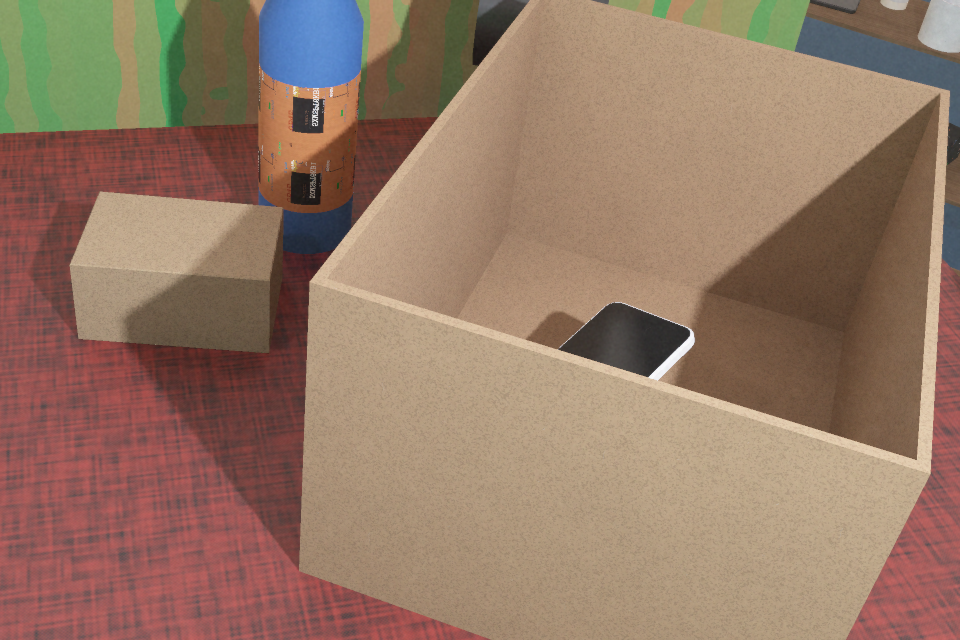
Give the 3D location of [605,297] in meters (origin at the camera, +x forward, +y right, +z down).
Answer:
(0.966, 0.101, -0.018)

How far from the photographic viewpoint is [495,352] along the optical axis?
573mm

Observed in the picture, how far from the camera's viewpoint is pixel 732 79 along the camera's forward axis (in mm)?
875

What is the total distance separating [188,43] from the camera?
3.617ft

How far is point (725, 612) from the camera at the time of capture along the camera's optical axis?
0.625 metres

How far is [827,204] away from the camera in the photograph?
0.908m

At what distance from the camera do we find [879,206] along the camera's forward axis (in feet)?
2.937

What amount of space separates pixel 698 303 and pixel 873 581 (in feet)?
1.375

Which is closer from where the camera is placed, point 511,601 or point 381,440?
point 381,440

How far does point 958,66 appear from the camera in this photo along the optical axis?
11.618 feet

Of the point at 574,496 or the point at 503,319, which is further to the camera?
the point at 503,319

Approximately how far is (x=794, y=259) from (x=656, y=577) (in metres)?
0.398

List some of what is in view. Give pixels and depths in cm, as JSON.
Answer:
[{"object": "box", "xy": [178, 272], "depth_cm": 82.3}]

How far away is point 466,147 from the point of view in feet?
2.585

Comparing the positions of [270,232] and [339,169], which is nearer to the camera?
[270,232]

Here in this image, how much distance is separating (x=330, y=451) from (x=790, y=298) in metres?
0.464

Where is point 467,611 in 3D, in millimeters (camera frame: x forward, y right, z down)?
(693, -7, 168)

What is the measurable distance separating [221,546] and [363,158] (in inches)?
18.13
